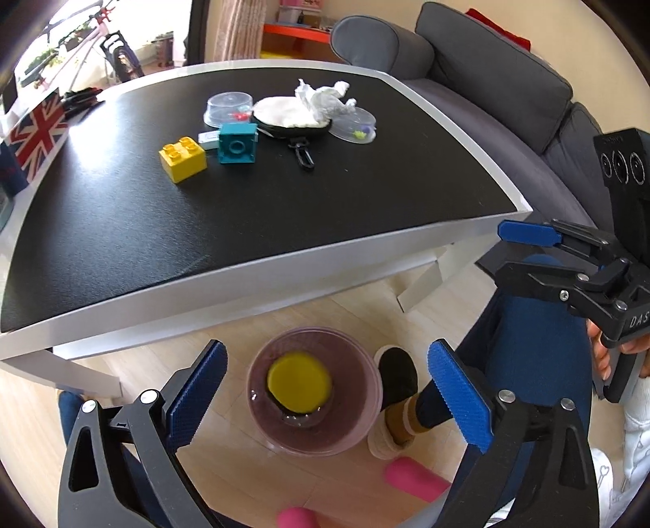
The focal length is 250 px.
What's nearer the camera in this picture, the yellow brick located at <183, 159> or the pink trash bin located at <315, 435>?
Options: the pink trash bin | the yellow brick
-> the yellow brick
Depth estimate for point <219, 211>, please.
Options: 162 mm | 69 mm | 45 mm | 105 mm
-> 162 mm
55 mm — is the black table located at <122, 228> closer than that to the camera?
Options: No | Yes
-> No
In this picture, how far from the camera is the teal brick located at <238, 143>?
Options: 99 mm | 174 mm | 306 mm | 538 mm
-> 174 mm
please estimate depth for the white pouch located at <284, 114>
Options: 102 mm | 215 mm
-> 215 mm
Find the depth of point <495, 261>.
Options: 1170 mm | 533 mm | 790 mm
-> 790 mm
Next, the distance between the teal brick located at <238, 143> and the yellow brick located at <183, 159>.
Options: 74 mm | 47 mm
-> 47 mm
What is the Euclidean distance between point <298, 148> and the black table located at <122, 228>?
Options: 94 mm | 166 mm
-> 166 mm
